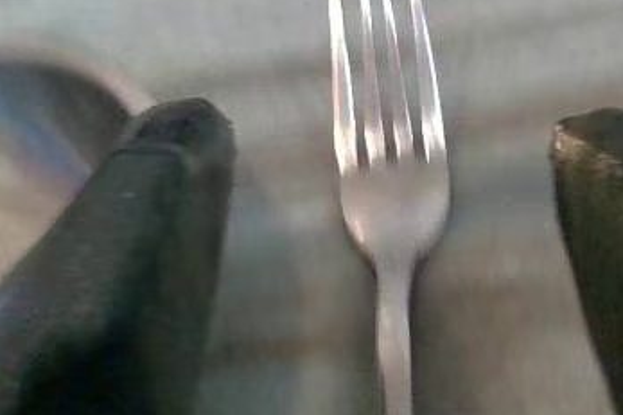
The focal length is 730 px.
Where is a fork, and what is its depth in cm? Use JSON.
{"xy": [392, 180], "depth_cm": 15.2}
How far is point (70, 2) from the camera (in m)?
0.250
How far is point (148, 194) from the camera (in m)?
0.072
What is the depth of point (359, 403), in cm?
11.8
